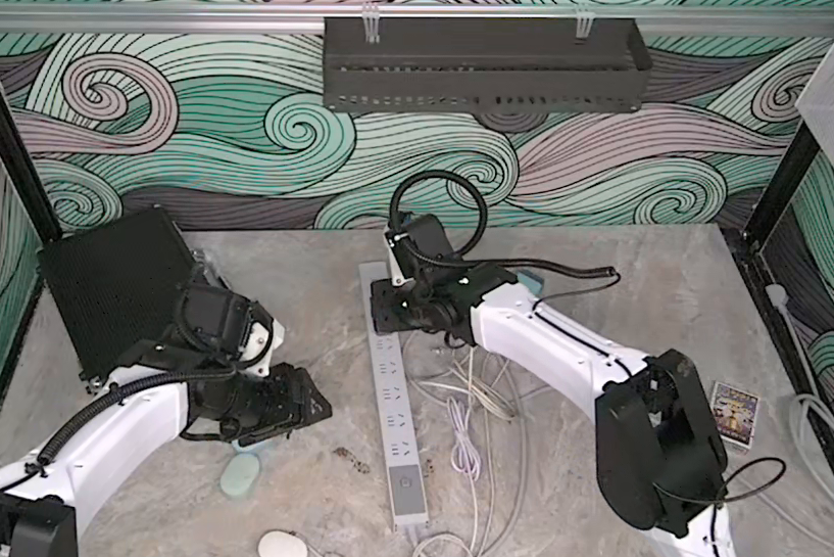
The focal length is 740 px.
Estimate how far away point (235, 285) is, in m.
1.16
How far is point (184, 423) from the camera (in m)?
0.64
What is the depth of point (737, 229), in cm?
126.3
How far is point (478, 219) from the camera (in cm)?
87.8
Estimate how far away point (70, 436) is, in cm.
53.0
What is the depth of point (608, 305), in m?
1.14
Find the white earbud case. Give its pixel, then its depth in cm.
(283, 549), 87.6 cm
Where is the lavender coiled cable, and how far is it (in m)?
(464, 454), 0.955 m
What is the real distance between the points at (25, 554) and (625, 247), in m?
1.03
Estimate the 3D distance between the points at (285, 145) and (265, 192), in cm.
11.2
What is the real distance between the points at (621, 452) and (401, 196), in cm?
36.5
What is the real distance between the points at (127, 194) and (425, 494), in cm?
68.8
